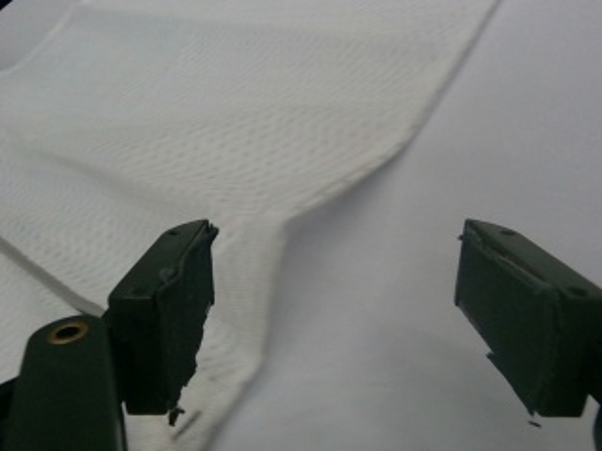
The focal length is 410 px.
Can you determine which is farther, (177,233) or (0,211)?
(0,211)

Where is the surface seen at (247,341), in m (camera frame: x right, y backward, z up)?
(-0.022, -0.166, -0.047)

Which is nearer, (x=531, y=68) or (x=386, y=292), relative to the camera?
(x=386, y=292)

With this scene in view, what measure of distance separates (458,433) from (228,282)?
106 mm

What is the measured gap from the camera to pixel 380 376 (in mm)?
144

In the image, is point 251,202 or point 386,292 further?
point 251,202

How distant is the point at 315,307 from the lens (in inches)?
6.56

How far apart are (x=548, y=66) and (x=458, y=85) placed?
0.042m

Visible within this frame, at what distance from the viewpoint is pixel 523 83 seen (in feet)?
0.642

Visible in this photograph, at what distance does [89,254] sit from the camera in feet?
0.710

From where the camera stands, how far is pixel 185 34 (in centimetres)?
31.2

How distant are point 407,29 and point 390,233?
139 mm

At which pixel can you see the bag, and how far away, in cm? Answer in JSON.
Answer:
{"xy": [213, 121], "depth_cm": 24.7}

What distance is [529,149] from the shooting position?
0.579ft

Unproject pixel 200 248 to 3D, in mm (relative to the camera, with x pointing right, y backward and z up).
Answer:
(-23, -92, -5)

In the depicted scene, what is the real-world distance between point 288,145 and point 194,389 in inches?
5.01

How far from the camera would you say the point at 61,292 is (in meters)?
0.208

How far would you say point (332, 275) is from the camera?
0.565 ft
